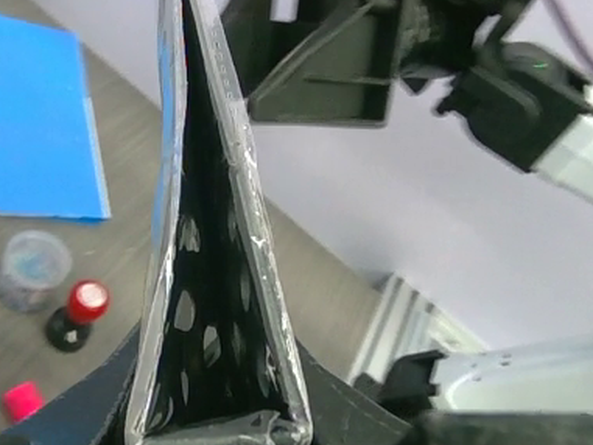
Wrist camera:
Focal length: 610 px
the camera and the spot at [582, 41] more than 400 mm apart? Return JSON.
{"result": true}
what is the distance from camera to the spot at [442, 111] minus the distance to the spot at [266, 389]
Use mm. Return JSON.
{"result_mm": 329}
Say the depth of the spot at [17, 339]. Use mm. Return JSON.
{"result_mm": 524}
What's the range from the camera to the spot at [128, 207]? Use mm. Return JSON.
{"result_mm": 701}
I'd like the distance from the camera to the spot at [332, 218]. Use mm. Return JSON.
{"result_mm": 912}
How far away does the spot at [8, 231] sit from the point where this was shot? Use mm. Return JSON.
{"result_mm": 586}
